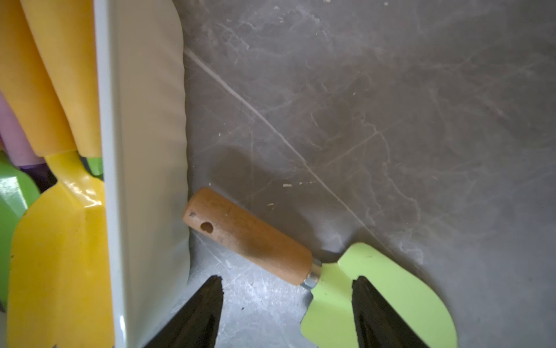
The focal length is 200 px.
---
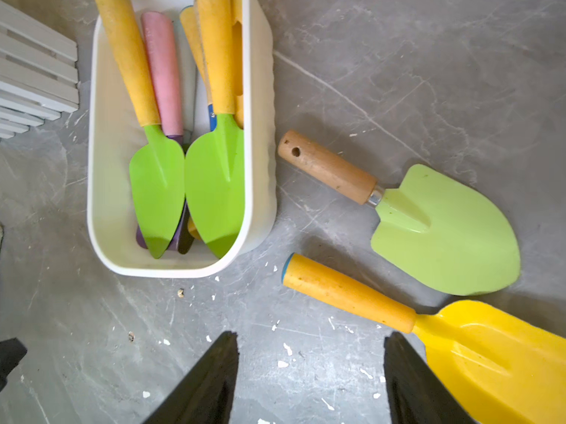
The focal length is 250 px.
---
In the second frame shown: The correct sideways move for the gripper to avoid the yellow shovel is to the left.
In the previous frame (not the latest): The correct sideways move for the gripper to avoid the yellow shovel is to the right.
